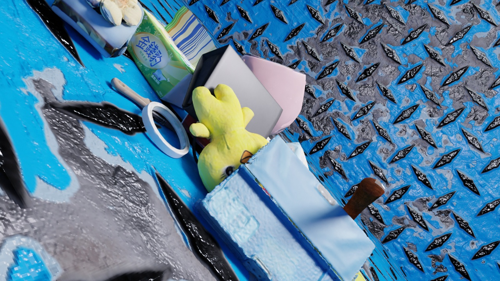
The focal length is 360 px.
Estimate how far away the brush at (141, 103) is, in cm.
56.6
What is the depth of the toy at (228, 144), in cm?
56.7
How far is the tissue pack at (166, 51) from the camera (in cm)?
71.5
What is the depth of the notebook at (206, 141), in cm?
70.0
